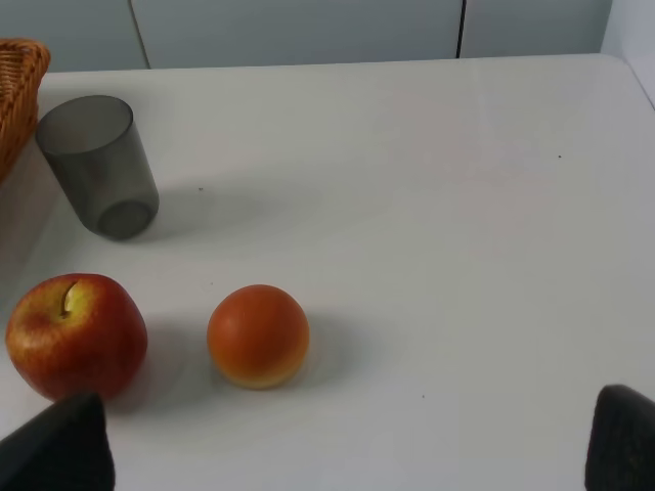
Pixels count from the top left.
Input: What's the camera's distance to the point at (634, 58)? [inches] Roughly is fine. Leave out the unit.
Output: 26
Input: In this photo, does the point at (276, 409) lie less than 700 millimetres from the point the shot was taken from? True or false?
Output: true
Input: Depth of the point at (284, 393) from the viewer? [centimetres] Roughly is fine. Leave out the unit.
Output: 42
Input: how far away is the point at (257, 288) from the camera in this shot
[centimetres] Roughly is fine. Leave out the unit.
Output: 41
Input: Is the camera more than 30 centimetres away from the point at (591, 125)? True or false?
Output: true
